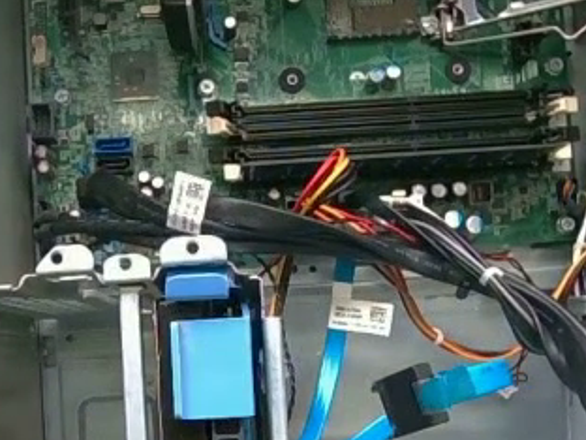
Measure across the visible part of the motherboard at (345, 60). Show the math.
Real size ≈ 24.2 cm
Opposite edges: (29, 60), (566, 60)
Size in pixels = 566 - 29 = 537 px
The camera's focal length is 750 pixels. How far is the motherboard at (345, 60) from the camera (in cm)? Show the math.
Distance from the camera = focal length × real size / size in pixels = 750 × 24.2 / 537 = 33.8 cm
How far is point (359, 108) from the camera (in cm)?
33.0
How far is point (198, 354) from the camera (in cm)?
19.6
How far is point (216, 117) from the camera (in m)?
0.318
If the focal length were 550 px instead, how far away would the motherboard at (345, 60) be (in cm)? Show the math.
Distance from the camera = focal length × real size / size in pixels = 550 × 24.2 / 537 = 24.8 cm
